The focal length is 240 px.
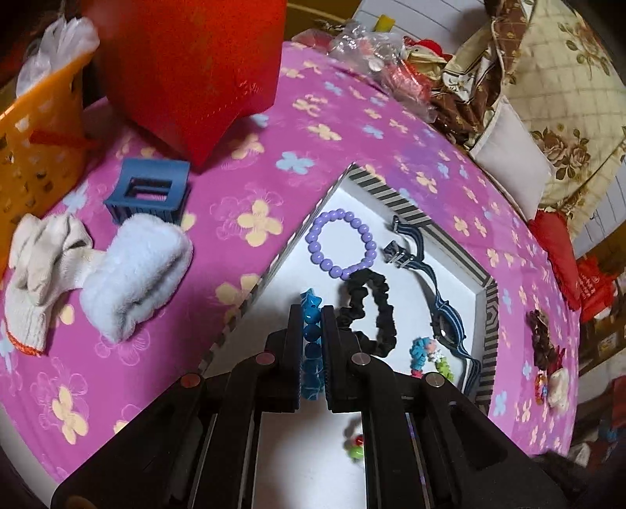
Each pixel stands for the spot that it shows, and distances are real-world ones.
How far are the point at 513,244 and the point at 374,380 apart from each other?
54.5cm

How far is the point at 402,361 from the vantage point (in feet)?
0.572

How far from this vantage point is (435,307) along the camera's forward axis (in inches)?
8.14

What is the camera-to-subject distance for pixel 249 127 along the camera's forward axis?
0.807 ft

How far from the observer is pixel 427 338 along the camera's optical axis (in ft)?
0.604

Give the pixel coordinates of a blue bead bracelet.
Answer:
[311,333]

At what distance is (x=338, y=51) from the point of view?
0.476m

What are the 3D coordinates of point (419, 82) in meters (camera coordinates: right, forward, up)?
(0.359, 0.575, 0.567)

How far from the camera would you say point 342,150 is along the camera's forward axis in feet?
0.949

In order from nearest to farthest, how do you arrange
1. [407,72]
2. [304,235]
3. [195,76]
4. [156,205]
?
[195,76] < [156,205] < [304,235] < [407,72]

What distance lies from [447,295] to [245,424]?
0.797 feet

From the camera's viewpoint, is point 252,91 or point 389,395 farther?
point 252,91

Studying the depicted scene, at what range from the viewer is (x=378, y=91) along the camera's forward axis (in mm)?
515

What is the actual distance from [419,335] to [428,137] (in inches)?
18.47

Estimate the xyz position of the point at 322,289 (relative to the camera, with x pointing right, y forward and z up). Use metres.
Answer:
(0.010, 0.182, -0.025)

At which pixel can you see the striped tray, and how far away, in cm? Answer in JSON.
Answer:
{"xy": [403, 204], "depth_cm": 22.4}

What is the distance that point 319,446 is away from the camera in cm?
12.4

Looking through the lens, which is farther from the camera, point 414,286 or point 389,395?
point 414,286

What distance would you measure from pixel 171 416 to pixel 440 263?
0.276 m

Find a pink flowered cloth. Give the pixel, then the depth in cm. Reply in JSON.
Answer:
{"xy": [333, 157], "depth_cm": 27.5}
